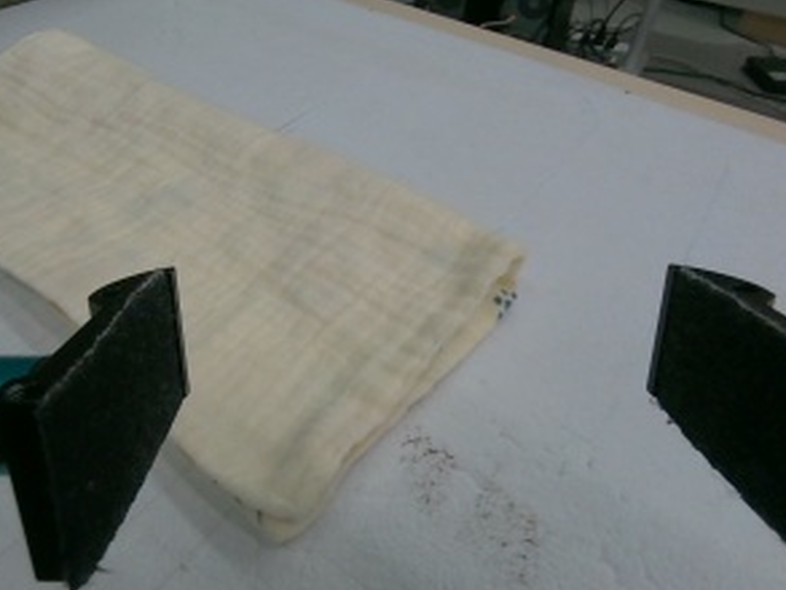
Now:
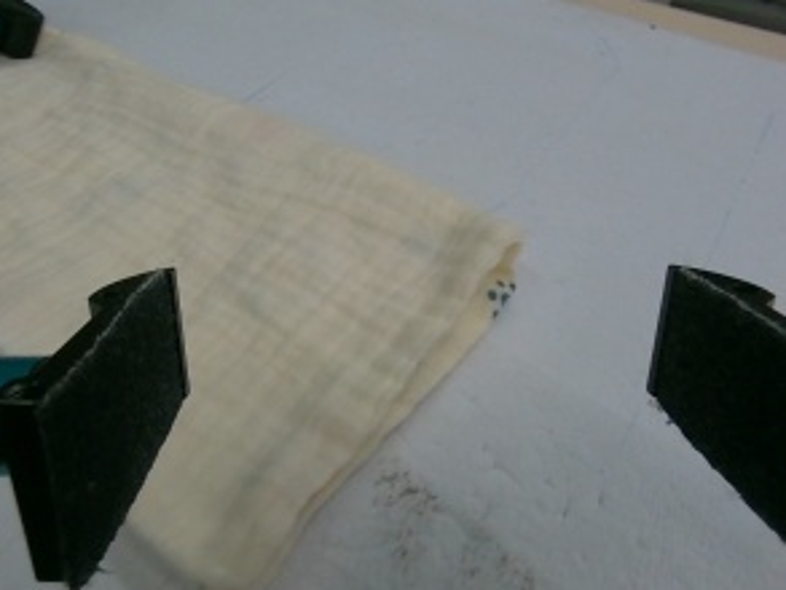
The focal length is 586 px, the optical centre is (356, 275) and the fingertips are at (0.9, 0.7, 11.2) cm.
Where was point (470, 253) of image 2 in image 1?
[483, 263]
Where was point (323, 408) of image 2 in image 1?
[359, 380]
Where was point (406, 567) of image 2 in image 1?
[430, 510]
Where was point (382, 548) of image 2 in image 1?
[409, 495]
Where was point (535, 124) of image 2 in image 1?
[530, 165]
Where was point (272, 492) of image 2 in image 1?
[321, 440]
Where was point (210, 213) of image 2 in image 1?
[254, 221]
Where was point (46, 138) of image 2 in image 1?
[100, 148]
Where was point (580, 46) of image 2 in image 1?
[566, 104]
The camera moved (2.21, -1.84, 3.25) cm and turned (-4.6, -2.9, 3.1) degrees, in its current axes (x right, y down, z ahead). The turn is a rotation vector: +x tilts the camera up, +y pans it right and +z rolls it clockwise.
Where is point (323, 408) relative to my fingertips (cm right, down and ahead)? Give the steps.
In image 1: (359, 380)
Lens distortion: small
With the camera's turn undone = (359, 380) rotated by (4.6, 2.9, -3.1) degrees = (393, 331)
Disparity in y = 331 - 408 = -77 px
Pixels from centre = 331 - 275 = 56 px
Depth = (focal length * move down - pixels from centre * move ahead) / disparity = (586 * (-1.84) - 56 * 3.25) / (-77) = (-1078.24 - 182) / (-77) = -1260.24 / (-77) = 16.4 cm
Right of the camera = (x - centre x) * depth / focal length = (323 - 356) * 16.4 / 586 = -0.9 cm
Down from the camera = (y - centre y) * depth / focal length = (408 - 275) * 16.4 / 586 = 3.7 cm
Offset = (right, down, depth) - fingertips = (-0.9, 3.7, 16.4) - (0.9, 0.7, 11.2) = (-1.8, 3.0, 5.2) cm
Between the fingers? no
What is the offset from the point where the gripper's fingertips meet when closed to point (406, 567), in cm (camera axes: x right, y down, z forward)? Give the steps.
In image 1: (430, 510)
Lens distortion: small
With the camera's turn undone = (430, 510) rotated by (4.6, 2.9, -3.1) degrees = (469, 454)
Disparity in y = 454 - 567 = -113 px
Pixels from centre = 454 - 275 = 179 px
Depth = (focal length * move down - pixels from centre * move ahead) / disparity = (586 * (-1.84) - 179 * 3.25) / (-113) = (-1078.24 - 581.75) / (-113) = -1659.99 / (-113) = 14.7 cm
Right of the camera = (x - centre x) * depth / focal length = (406 - 356) * 14.7 / 586 = 1.3 cm
Down from the camera = (y - centre y) * depth / focal length = (567 - 275) * 14.7 / 586 = 7.3 cm
Offset = (right, down, depth) - fingertips = (1.3, 7.3, 14.7) - (0.9, 0.7, 11.2) = (0.4, 6.6, 3.5) cm
Between the fingers? no
